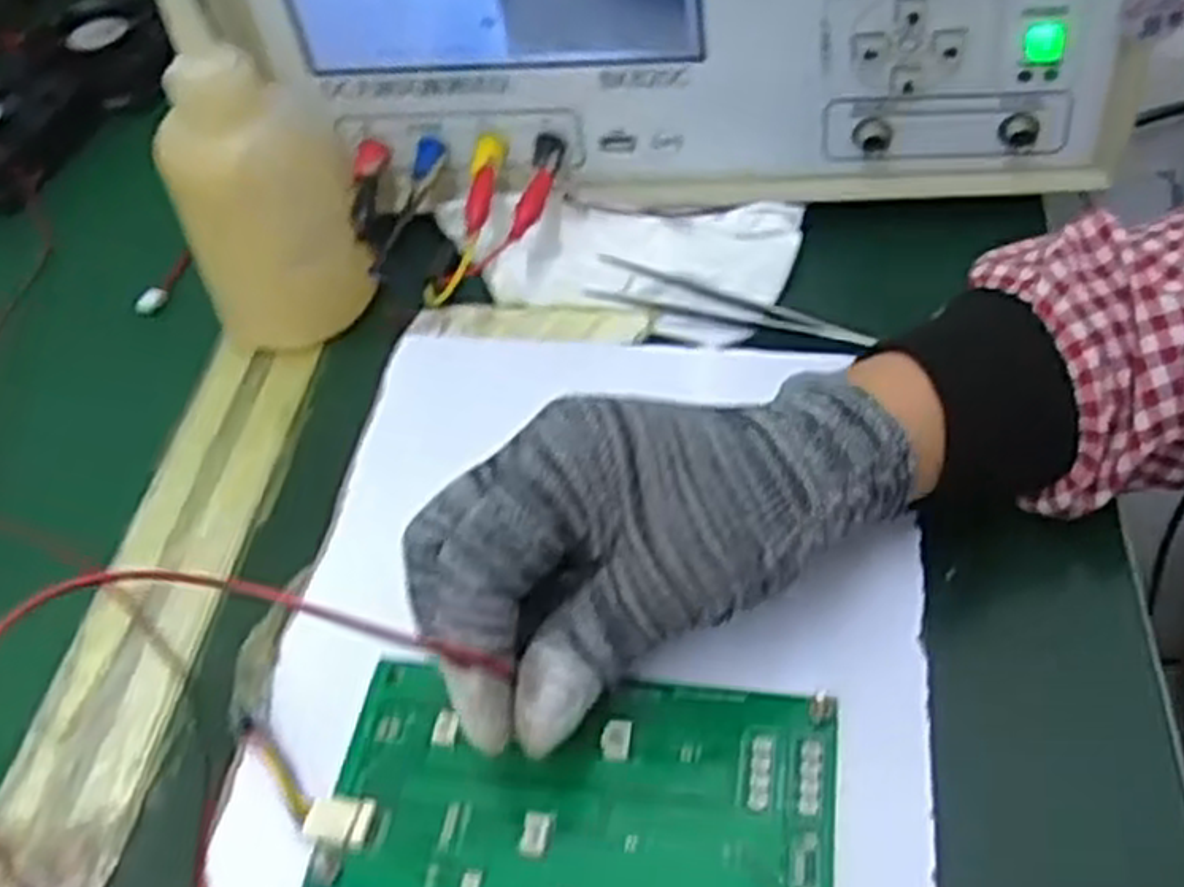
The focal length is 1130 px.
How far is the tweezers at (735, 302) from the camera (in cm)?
44.2
